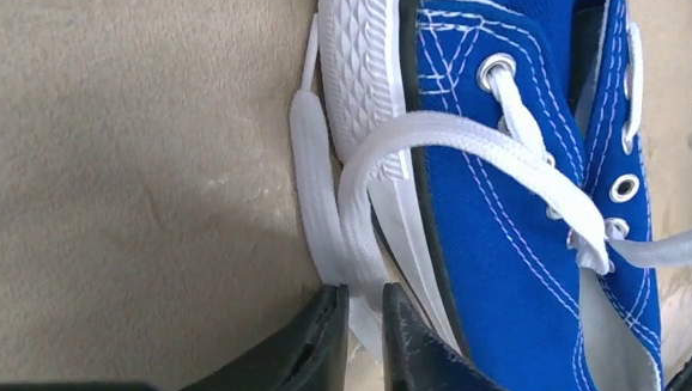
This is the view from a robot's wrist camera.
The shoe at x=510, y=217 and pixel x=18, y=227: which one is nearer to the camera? pixel x=18, y=227
